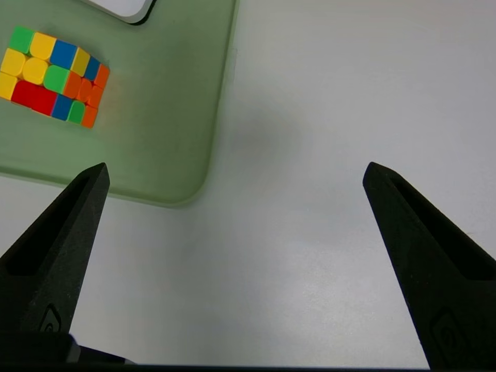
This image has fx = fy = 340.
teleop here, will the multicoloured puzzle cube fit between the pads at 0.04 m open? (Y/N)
N
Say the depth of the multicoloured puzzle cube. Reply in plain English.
It's 0.243 m away.
